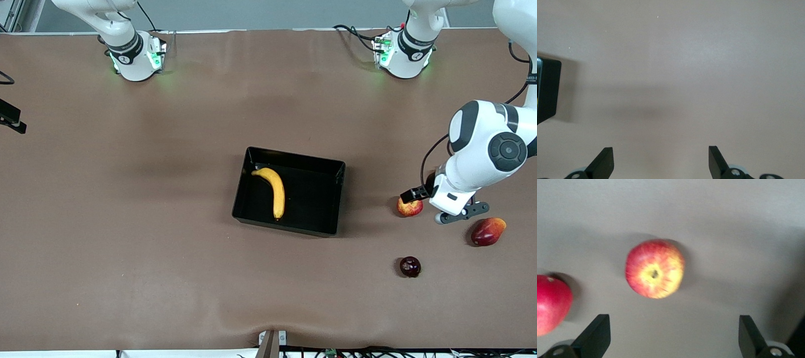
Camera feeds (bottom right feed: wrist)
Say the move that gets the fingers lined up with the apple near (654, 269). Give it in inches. left: 1.2 and up: 0.9
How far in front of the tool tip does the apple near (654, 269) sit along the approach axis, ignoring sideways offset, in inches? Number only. 3.8
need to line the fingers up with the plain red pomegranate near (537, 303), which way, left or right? left
